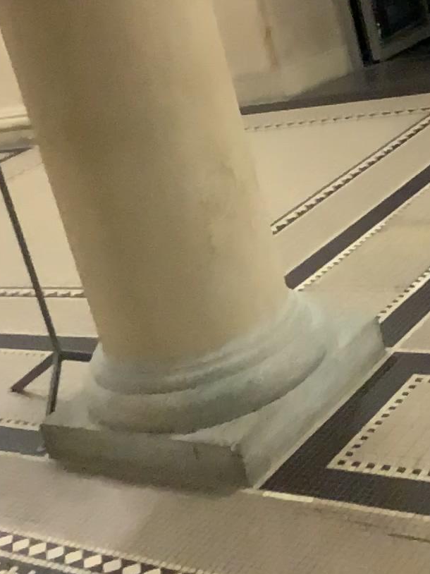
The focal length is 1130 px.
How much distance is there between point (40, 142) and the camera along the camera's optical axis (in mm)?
2806

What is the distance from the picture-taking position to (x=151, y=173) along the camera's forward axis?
2746 millimetres

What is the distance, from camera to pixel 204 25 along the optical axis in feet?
9.10

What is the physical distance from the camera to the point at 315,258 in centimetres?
415

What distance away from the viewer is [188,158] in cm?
277

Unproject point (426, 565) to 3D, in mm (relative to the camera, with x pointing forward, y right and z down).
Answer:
(2295, 422, 555)

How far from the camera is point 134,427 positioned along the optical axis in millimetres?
2955

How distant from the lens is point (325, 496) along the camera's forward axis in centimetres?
265

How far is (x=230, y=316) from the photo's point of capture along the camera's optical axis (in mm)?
2905

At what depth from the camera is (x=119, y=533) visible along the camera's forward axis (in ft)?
8.91
